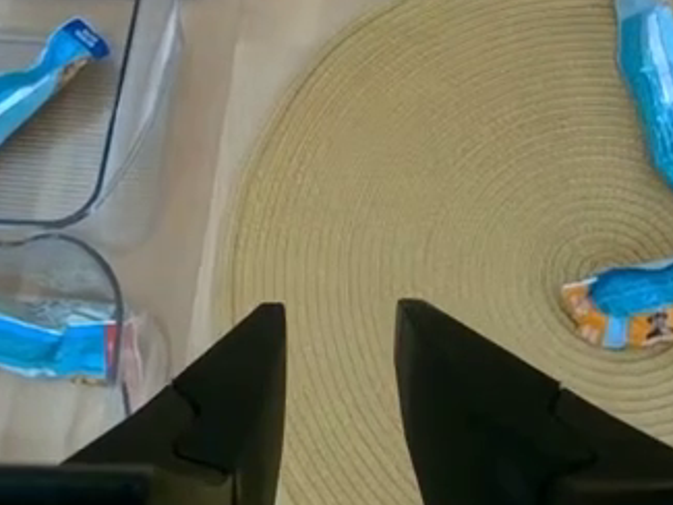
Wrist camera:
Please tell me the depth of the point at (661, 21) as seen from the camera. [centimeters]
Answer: 32.9 cm or so.
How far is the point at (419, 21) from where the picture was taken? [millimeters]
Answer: Looks like 365 mm.
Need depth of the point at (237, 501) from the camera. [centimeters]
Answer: About 7.1 cm.
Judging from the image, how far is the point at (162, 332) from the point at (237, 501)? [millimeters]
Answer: 265 mm
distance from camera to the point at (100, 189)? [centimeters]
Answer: Its depth is about 24.4 cm.
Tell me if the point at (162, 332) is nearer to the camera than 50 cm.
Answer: Yes.
